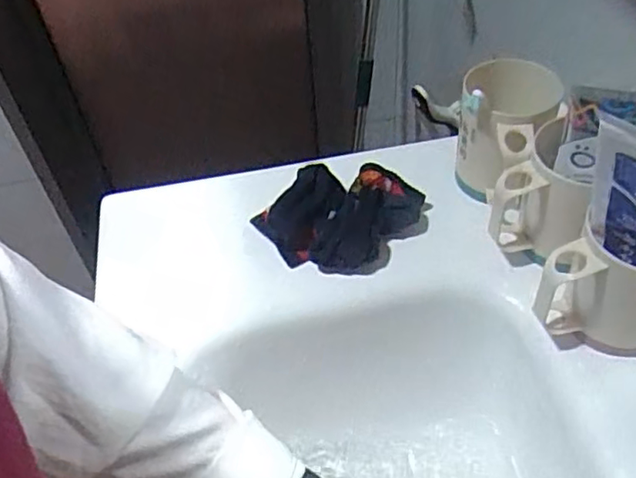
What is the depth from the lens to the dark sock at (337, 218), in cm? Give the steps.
Edges: (250, 219), (420, 219)
Actual span parallel to the image plane ≈ 15.1 cm
Span in the image = 420 − 250 = 170 px
Focal length ≈ 620 px
Depth = focal length × actual span / span in the image = 620 × 15.1 / 170 = 55.1 cm
